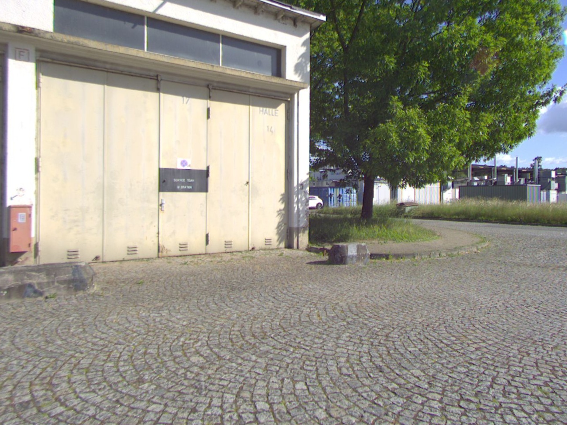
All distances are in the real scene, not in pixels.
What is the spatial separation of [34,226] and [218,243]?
362cm

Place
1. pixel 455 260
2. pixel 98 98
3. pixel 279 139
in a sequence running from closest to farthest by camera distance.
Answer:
pixel 98 98 → pixel 455 260 → pixel 279 139

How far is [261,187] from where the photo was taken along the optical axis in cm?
1043

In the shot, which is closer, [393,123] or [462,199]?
[393,123]

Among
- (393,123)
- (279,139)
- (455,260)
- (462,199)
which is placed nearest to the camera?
(455,260)

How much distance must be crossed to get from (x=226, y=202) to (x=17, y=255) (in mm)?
4145

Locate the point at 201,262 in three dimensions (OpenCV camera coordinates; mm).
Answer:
(-1637, 953, 8847)

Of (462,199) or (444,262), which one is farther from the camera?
(462,199)

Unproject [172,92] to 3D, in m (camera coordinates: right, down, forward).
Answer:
(-2.31, -2.40, 9.07)

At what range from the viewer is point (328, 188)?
5306 centimetres

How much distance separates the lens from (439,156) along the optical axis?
38.8ft

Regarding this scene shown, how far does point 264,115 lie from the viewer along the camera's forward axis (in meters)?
10.4

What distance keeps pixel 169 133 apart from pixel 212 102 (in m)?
1.22

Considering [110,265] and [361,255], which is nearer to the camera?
[110,265]

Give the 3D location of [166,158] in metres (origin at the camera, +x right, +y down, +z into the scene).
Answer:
(-2.41, -1.07, 9.07)

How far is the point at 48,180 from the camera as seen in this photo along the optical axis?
7.85m

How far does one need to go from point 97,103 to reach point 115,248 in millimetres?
2683

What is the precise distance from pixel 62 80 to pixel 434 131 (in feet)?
30.1

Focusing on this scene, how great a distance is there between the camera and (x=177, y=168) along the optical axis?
9202 mm

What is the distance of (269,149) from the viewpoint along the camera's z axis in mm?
10517

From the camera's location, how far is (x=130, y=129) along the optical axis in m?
8.58

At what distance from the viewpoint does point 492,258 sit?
34.0ft

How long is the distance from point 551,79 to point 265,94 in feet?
42.6
